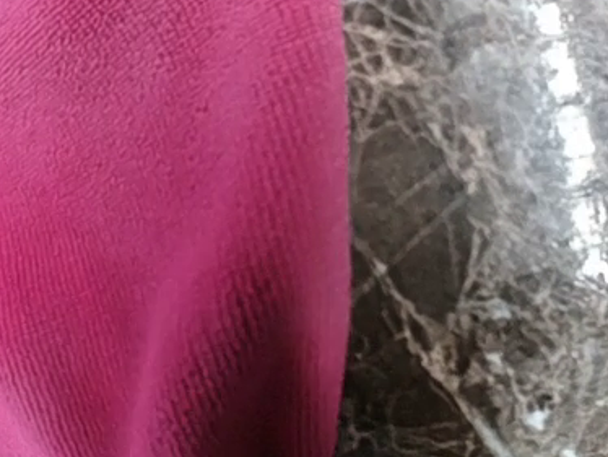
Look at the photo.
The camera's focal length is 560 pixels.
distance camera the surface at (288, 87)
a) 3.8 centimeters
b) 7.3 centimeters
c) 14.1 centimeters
b
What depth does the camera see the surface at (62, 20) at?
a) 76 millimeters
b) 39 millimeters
a
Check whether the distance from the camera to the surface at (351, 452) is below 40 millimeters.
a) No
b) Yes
a
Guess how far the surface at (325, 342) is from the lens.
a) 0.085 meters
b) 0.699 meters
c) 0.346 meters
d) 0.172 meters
a
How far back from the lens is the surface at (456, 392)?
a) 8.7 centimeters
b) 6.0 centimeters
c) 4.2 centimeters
a
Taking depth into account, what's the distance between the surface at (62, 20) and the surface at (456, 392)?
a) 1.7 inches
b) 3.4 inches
b
